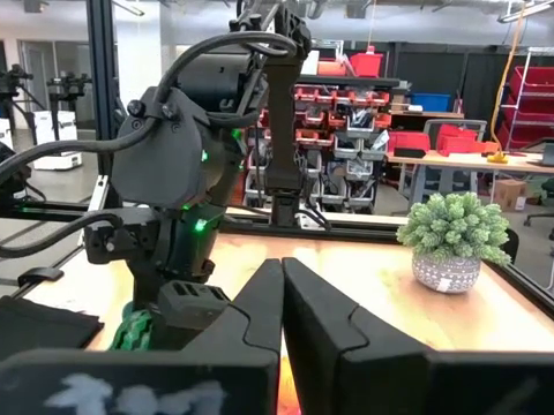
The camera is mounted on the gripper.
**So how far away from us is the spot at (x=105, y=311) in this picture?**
About 18.3 inches from the camera.

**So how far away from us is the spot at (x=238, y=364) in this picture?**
About 1.3 inches from the camera.

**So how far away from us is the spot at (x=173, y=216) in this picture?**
About 11.6 inches from the camera.

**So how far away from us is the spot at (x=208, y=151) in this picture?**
About 9.8 inches from the camera.

